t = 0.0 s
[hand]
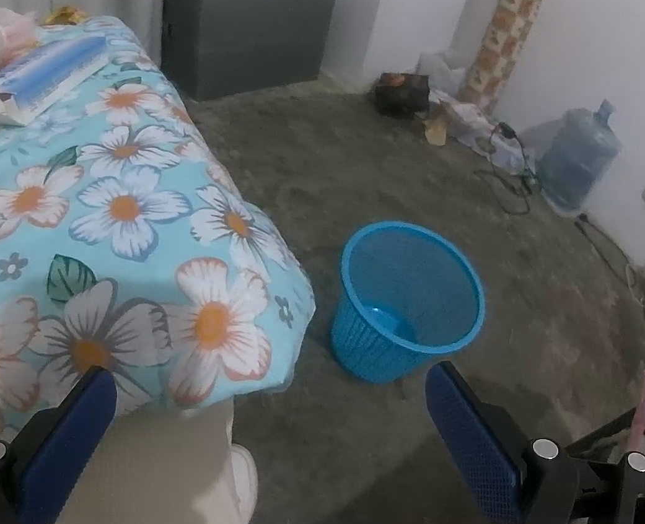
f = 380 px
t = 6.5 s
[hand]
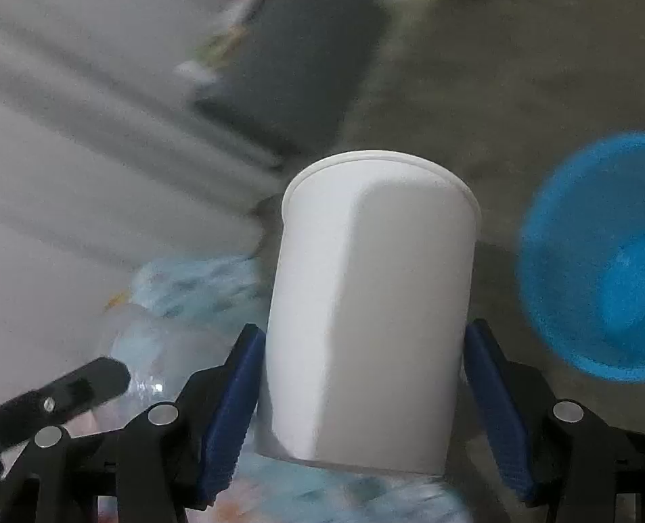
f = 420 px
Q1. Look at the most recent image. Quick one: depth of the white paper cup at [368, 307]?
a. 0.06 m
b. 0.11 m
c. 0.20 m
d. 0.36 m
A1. b.

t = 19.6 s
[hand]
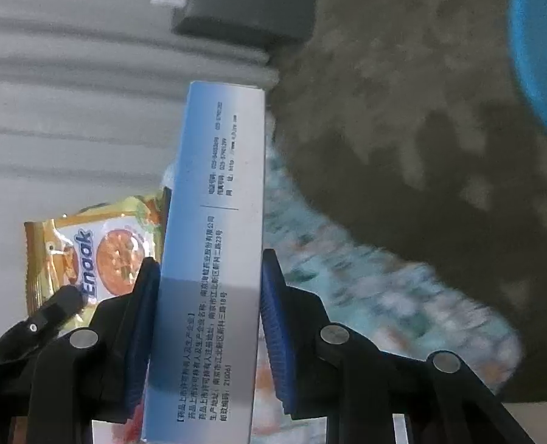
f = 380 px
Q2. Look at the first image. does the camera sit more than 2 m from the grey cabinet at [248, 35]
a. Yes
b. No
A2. b.

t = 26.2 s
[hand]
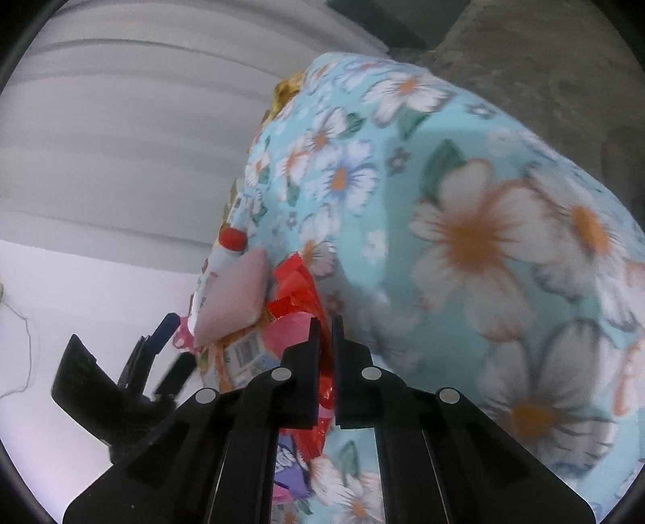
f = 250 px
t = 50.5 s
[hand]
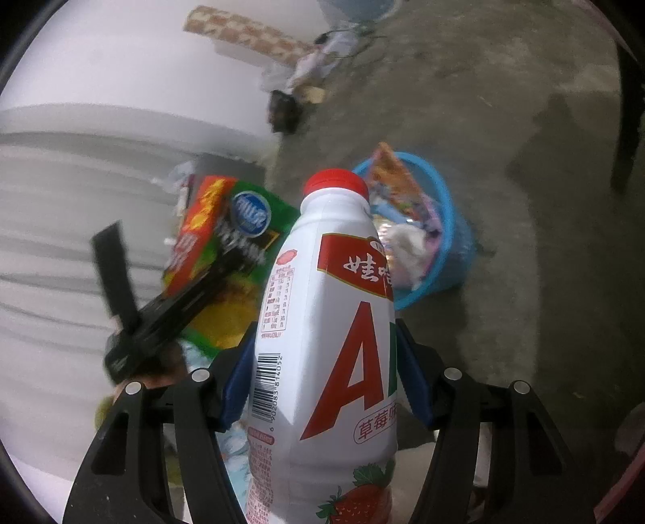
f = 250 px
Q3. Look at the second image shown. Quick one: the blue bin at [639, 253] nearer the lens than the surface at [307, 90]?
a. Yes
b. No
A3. a.

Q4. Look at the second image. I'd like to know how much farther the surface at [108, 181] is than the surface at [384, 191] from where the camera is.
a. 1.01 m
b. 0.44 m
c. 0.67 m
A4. a.

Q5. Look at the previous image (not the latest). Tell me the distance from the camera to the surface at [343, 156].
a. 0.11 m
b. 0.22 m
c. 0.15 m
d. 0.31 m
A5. c.

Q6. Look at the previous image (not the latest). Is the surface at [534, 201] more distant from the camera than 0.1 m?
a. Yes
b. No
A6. b.

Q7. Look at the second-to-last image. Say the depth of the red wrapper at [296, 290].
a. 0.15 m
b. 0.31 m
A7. a.

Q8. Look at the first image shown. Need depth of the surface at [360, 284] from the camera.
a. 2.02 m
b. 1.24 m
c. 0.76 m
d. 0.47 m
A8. c.

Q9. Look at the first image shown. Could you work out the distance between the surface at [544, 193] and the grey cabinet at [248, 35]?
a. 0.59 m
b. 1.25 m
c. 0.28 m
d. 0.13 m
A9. b.

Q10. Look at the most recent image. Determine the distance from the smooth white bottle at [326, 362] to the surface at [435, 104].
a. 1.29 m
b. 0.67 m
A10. b.

